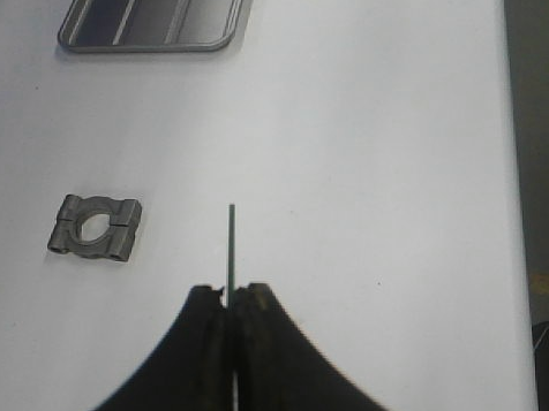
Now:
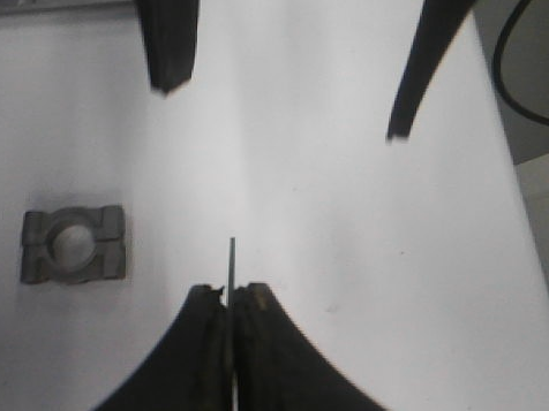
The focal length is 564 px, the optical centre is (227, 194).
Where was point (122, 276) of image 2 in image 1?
[126, 258]
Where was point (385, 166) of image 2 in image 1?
[377, 201]
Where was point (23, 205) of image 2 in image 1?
[68, 190]
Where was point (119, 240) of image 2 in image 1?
[129, 227]
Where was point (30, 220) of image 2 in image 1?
[68, 201]
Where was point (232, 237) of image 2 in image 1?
[222, 240]
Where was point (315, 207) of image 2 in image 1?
[303, 227]
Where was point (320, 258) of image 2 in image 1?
[295, 271]
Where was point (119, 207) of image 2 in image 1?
[136, 202]
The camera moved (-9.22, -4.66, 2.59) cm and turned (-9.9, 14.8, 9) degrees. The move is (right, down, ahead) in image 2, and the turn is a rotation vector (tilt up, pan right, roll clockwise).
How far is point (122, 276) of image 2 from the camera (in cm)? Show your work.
Match in image 1: (126, 258)
Lens distortion: small
Corrected for the turn = (126, 258) rotated by (9.9, -14.8, -9) degrees = (-29, 190)
Parallax in x = -29 - 122 = -151 px
Pixels from centre = -29 - 227 = -256 px
Depth = (focal length * move right - pixels from centre * move ahead) / parallax = (564 * (-9.22) - (-256) * 2.59) / (-151) = (-5200.08 - (-663.04)) / (-151) = -4537.04 / (-151) = 30.0 cm
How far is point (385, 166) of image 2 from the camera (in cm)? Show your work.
Match in image 1: (377, 201)
Lens distortion: small
Corrected for the turn = (377, 201) rotated by (9.9, -14.8, -9) degrees = (221, 92)
Parallax in x = 221 - 385 = -164 px
Pixels from centre = 221 - 227 = -6 px
Depth = (focal length * move right - pixels from centre * move ahead) / parallax = (564 * (-9.22) - (-6) * 2.59) / (-164) = (-5200.08 - (-15.54)) / (-164) = -5184.54 / (-164) = 31.6 cm
